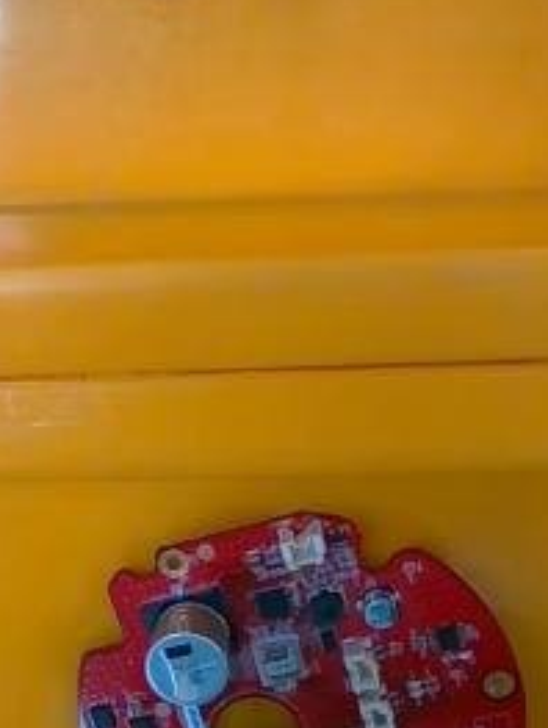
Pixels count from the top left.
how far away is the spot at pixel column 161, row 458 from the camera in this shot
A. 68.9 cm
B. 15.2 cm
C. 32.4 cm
B
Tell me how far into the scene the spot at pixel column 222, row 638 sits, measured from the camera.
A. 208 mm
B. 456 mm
A
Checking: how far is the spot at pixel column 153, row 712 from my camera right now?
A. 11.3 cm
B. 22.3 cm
B
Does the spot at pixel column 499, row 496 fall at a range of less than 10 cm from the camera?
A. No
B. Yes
A
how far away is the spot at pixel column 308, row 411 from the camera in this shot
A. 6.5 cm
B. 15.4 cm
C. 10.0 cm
B
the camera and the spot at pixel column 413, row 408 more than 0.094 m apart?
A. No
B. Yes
B
